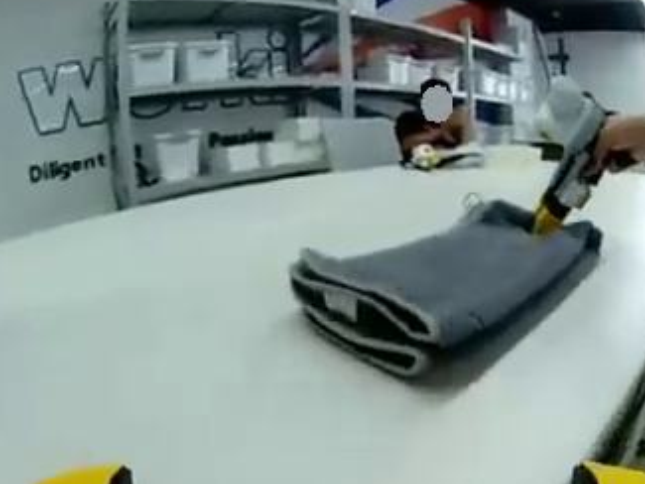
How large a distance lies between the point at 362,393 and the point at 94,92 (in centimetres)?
280.8

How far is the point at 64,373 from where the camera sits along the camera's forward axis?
0.869 feet

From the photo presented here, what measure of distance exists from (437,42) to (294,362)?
4054 millimetres

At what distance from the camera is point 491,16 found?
4.516m

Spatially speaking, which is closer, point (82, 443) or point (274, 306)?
point (82, 443)

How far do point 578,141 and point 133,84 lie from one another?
2.160 metres

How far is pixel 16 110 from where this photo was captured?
6.642 feet

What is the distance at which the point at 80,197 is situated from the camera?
240.3 cm

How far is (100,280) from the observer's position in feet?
1.589

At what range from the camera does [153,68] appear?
6.602 ft

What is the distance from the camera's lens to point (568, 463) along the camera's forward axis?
15.2 centimetres

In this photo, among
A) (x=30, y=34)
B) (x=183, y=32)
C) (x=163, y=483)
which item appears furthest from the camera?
(x=183, y=32)

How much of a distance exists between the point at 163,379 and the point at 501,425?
0.690 feet

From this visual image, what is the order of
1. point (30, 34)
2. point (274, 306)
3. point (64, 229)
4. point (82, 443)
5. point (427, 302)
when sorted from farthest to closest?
point (30, 34)
point (64, 229)
point (274, 306)
point (427, 302)
point (82, 443)

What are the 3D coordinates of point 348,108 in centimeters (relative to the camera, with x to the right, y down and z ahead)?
(16.5, -91.1, 275.9)

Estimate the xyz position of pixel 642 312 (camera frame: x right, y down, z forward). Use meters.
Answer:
(0.280, 0.054, 0.288)

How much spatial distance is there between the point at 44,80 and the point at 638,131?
2888 millimetres

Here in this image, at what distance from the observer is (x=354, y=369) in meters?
0.257

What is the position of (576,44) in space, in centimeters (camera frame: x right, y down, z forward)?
(377.9, -315.6, 509.2)

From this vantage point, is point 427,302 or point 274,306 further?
point 274,306

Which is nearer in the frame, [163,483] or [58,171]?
[163,483]

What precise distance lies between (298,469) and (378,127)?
6.734 ft

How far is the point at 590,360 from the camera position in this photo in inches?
9.17
